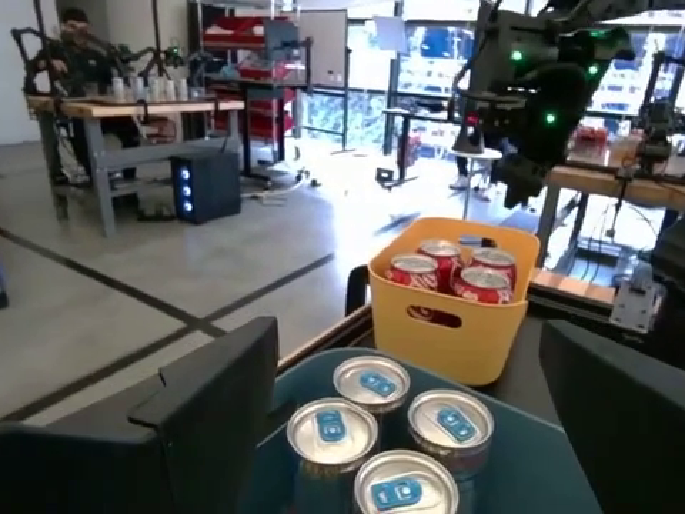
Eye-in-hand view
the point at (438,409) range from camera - 29.6 centimetres
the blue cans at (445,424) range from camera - 28.1 centimetres
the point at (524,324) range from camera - 64.8 centimetres
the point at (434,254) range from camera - 56.0 centimetres
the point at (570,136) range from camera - 47.1 centimetres
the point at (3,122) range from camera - 455.7 centimetres
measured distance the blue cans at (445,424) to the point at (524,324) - 41.7 centimetres
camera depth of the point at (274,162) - 463.3 centimetres
